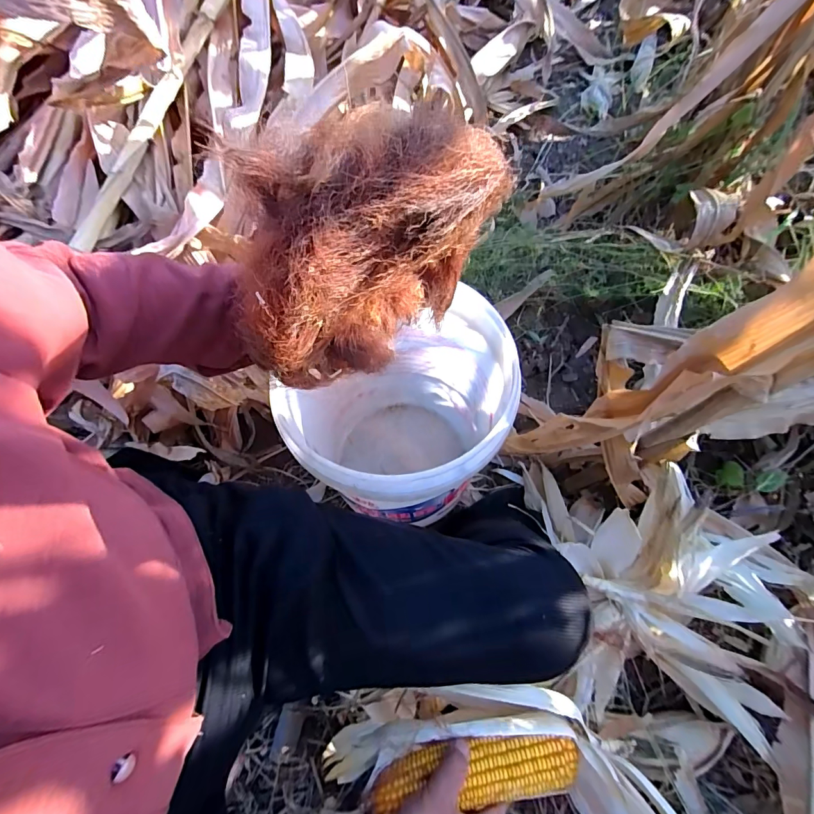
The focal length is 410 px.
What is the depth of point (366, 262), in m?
0.294
